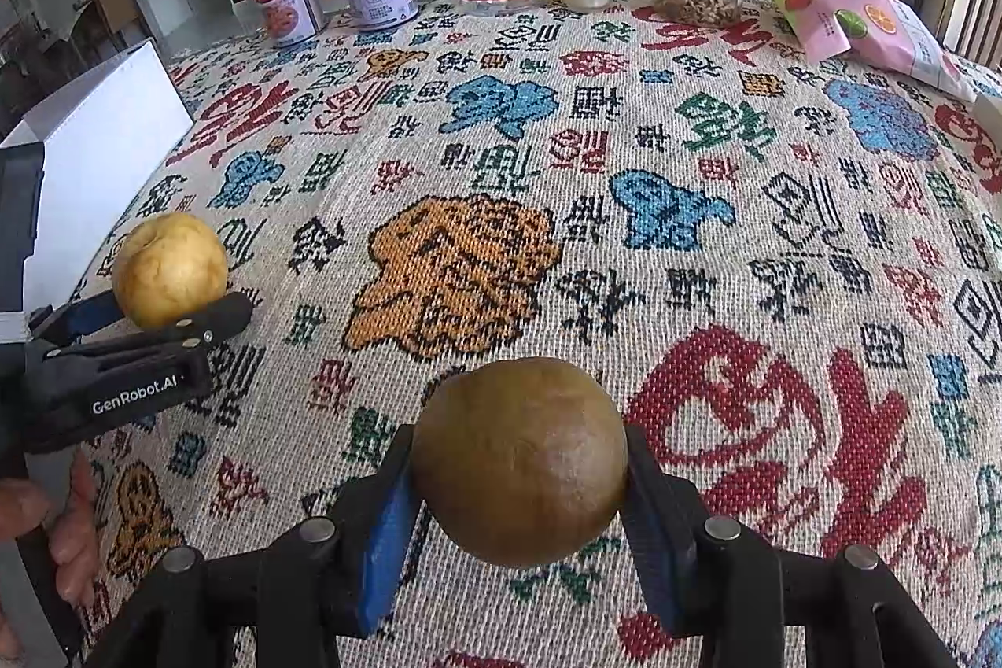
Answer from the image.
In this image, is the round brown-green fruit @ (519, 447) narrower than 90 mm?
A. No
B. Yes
B
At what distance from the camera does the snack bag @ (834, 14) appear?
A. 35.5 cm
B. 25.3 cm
B
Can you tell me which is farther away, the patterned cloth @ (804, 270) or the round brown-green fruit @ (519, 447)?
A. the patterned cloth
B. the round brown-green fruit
A
